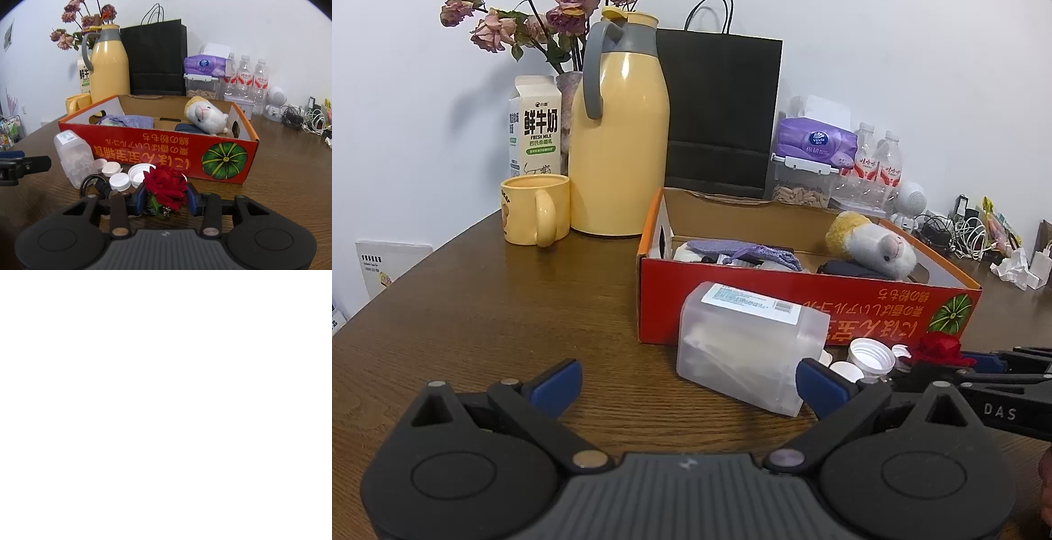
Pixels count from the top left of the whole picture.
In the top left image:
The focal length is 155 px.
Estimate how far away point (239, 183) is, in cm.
20.0
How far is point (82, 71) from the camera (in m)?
0.488
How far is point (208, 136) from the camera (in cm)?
17.5
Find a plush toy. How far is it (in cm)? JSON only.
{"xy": [207, 118], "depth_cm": 24.4}
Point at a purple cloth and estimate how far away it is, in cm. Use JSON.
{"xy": [129, 120], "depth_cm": 27.7}
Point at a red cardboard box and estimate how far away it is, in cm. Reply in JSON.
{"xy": [226, 159], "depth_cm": 18.4}
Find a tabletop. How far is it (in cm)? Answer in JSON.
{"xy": [280, 187], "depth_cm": 18.8}
